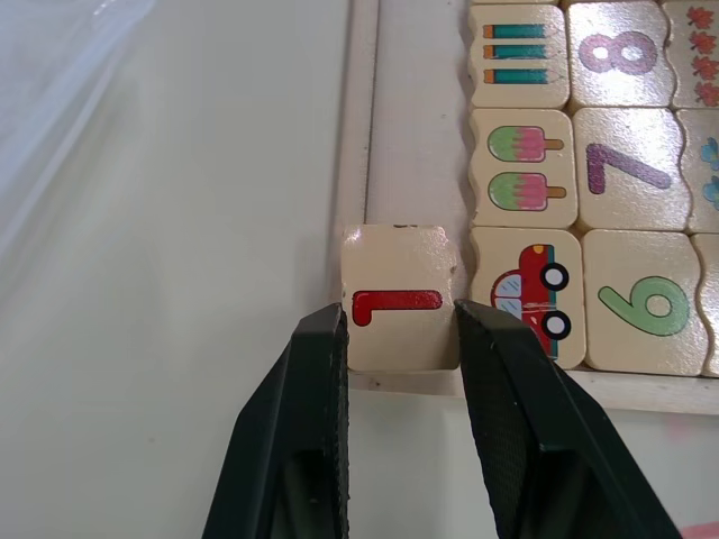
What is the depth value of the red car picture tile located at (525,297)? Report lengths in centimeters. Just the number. 10.9
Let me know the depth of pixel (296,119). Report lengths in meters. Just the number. 0.133
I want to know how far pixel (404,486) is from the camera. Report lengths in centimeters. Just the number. 10.3
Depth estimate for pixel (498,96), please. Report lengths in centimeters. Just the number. 12.5
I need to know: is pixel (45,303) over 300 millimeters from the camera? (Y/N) N.
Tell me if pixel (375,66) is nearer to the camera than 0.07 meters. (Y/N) N.
